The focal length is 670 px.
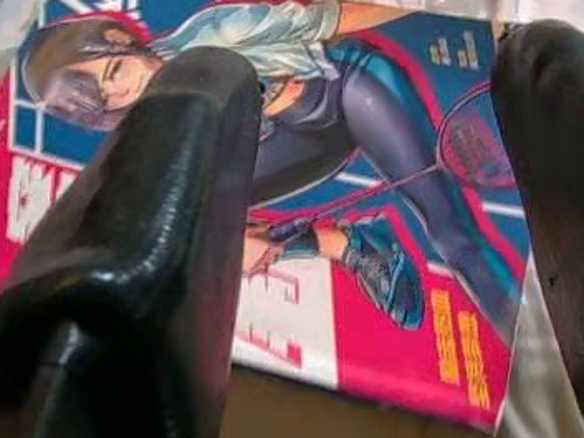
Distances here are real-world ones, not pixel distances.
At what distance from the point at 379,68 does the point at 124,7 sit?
110 mm

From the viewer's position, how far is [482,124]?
23.3cm

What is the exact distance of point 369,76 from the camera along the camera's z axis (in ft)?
0.811

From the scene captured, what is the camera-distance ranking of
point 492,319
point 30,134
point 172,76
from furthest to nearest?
point 30,134, point 492,319, point 172,76

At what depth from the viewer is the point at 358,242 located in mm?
225

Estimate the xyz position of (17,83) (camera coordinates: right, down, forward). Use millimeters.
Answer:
(-106, -53, 264)

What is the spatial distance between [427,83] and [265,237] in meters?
0.084

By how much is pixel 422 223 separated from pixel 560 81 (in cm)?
15.4

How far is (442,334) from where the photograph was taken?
210 mm

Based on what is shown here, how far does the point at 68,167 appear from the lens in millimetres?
249

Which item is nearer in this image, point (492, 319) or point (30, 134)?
point (492, 319)

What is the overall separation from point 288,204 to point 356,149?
0.104 feet

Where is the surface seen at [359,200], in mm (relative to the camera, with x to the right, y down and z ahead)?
(24, -6, 230)

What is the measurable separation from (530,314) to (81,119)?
17.9 cm

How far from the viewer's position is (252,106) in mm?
95

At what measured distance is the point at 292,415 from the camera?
22.4cm

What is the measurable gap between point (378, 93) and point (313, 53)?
32mm

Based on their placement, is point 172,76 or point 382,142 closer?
point 172,76

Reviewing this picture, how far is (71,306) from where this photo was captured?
0.217 ft

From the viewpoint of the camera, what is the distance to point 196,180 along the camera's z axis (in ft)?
0.214

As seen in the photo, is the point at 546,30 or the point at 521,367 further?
the point at 521,367

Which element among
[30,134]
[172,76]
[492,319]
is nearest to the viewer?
[172,76]

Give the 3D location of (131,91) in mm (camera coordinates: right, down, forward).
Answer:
(-62, -49, 259)
